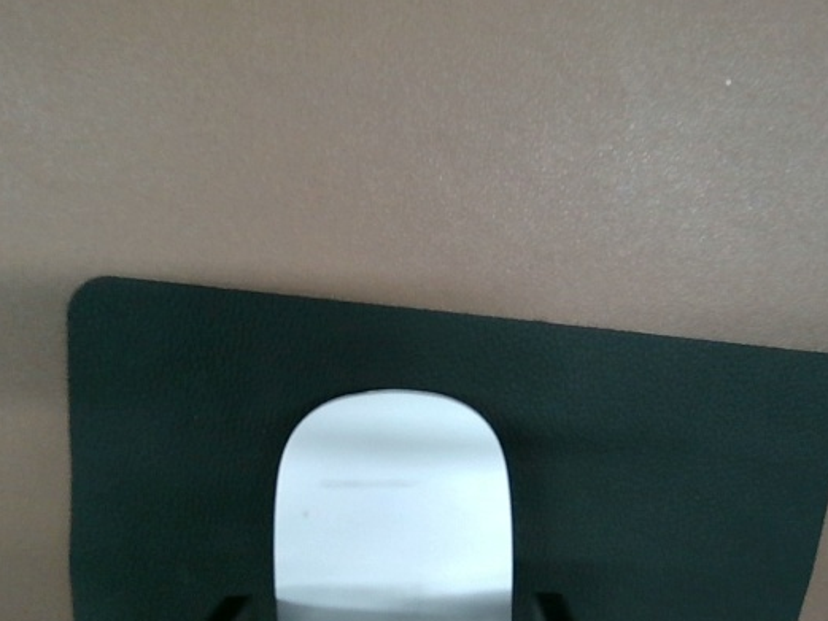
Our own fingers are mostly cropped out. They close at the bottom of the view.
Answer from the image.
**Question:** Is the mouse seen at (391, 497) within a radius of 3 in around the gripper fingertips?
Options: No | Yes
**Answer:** Yes

